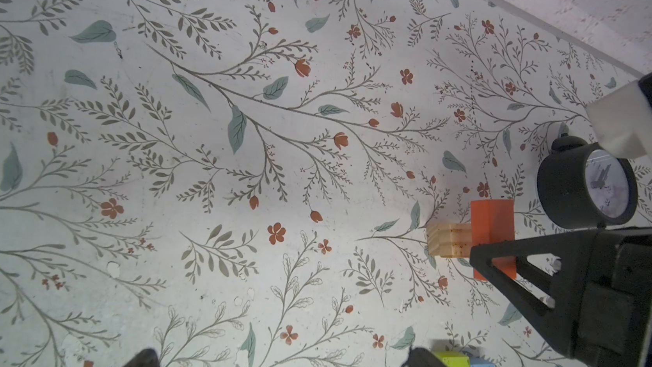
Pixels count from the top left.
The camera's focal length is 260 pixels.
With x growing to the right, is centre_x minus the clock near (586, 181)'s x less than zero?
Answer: Yes.
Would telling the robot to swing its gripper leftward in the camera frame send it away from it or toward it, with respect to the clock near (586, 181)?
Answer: Away from it.
